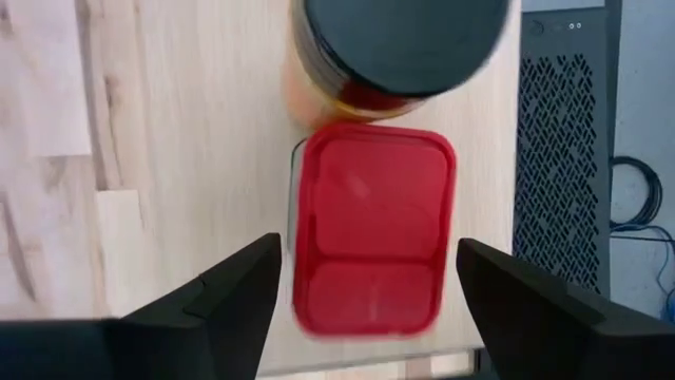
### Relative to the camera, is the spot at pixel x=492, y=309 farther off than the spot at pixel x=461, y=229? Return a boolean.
False

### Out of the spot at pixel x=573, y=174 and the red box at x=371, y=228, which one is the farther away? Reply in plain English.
Depth comparison of the spot at pixel x=573, y=174 and the red box at x=371, y=228: the farther is the spot at pixel x=573, y=174.

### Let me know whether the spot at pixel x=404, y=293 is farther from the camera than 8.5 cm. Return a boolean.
True

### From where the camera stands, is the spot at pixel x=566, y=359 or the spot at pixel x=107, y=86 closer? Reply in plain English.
Of the two, the spot at pixel x=566, y=359 and the spot at pixel x=107, y=86, the one nearest the camera is the spot at pixel x=566, y=359.

